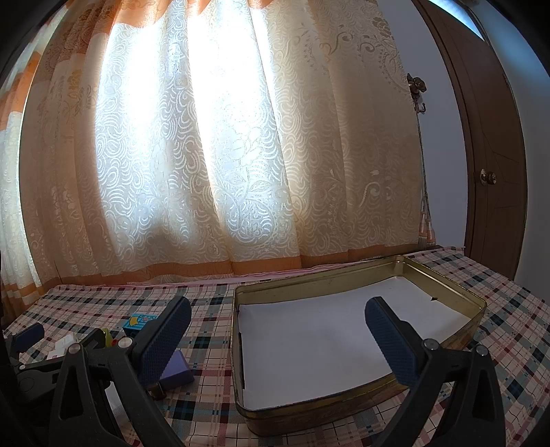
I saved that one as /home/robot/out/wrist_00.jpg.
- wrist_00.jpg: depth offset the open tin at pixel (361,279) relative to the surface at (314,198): -3.1 inches.
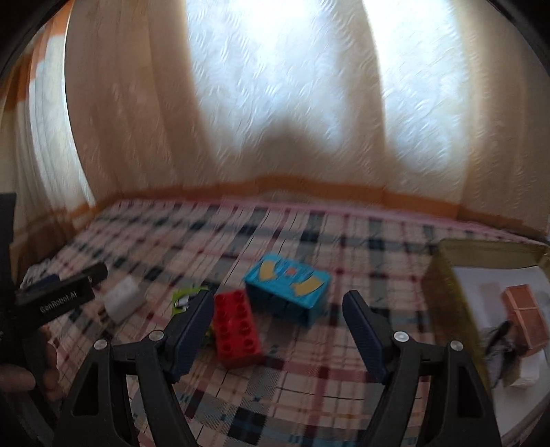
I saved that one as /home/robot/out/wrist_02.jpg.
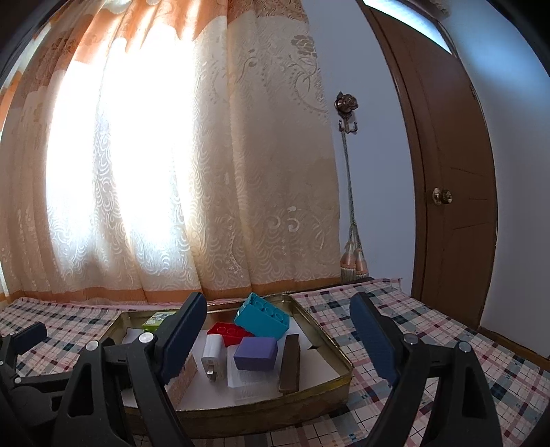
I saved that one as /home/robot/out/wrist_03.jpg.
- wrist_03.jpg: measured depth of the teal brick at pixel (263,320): 9.9 inches.
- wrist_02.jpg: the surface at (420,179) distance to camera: 9.6 inches.
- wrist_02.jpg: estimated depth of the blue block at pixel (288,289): 6.1 inches.
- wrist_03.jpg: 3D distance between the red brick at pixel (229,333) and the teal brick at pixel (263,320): 2.3 inches.
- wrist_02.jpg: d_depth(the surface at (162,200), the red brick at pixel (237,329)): 9.9 inches.
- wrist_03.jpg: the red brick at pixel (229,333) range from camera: 10.5 inches.
